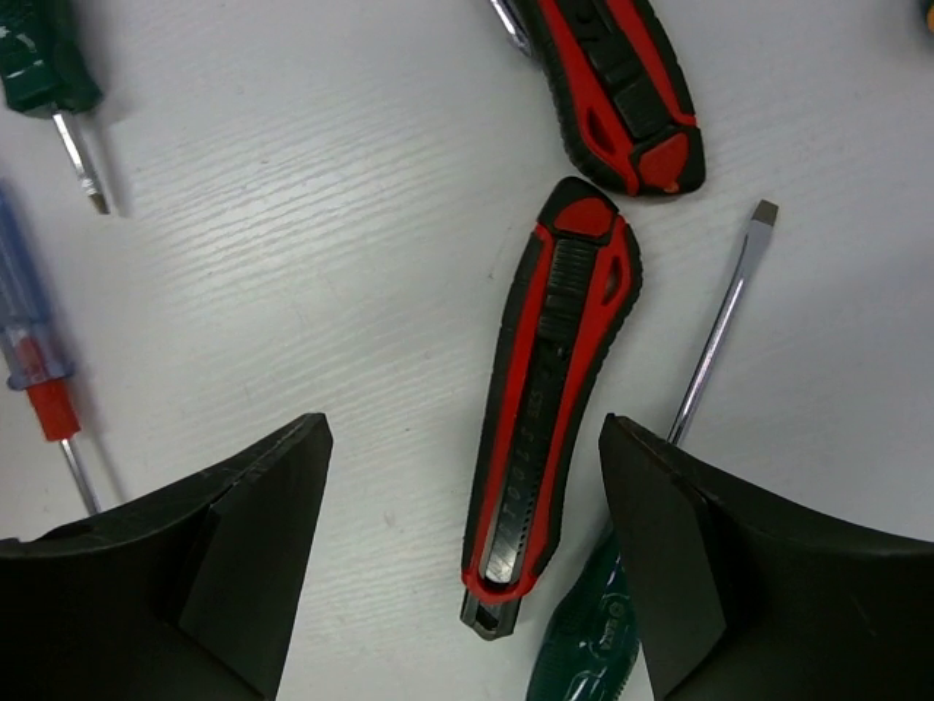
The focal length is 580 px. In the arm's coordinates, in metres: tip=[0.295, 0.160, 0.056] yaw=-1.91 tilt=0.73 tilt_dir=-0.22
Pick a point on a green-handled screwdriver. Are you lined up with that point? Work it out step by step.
Green-handled screwdriver: at (584, 657)
Where the gripper would land, going straight down: (482, 386)
Offset right in the picture ≈ 0.035 m
Offset up in the picture ≈ -0.088 m
Picture right, in the arm's axes = (cos(yaw), sin(yaw)) = (cos(-1.91), sin(-1.91)) = (-0.333, -0.943)
Picture up, in the arm's axes = (-sin(yaw), cos(yaw)) = (0.943, -0.333)
Move = offset right · picture right + offset up · picture up = 0.035 · (-0.333, -0.943) + (-0.088) · (0.943, -0.333) = (-0.095, -0.004) m
New position = tip + move = (0.295, 0.160) + (-0.095, -0.004) = (0.200, 0.156) m
Distance to move = √((-0.095)² + (-0.004)²) = 0.095 m
Lined up (within 0.02 m)? 0.095 ≥ 0.02, so no
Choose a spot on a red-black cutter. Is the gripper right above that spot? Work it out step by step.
Red-black cutter: at (547, 424)
Where the gripper would land, going straight down: (482, 386)
Offset right in the picture ≈ 0.022 m
Offset up in the picture ≈ -0.009 m
Picture right, in the arm's axes = (cos(yaw), sin(yaw)) = (cos(-1.91), sin(-1.91)) = (-0.333, -0.943)
Picture up, in the arm's axes = (-sin(yaw), cos(yaw)) = (0.943, -0.333)
Move = offset right · picture right + offset up · picture up = 0.022 · (-0.333, -0.943) + (-0.009) · (0.943, -0.333) = (-0.016, -0.018) m
New position = tip + move = (0.295, 0.160) + (-0.016, -0.018) = (0.279, 0.142) m
Distance to move = √((-0.016)² + (-0.018)²) = 0.024 m
Lined up (within 0.02 m)? 0.024 ≥ 0.02, so no
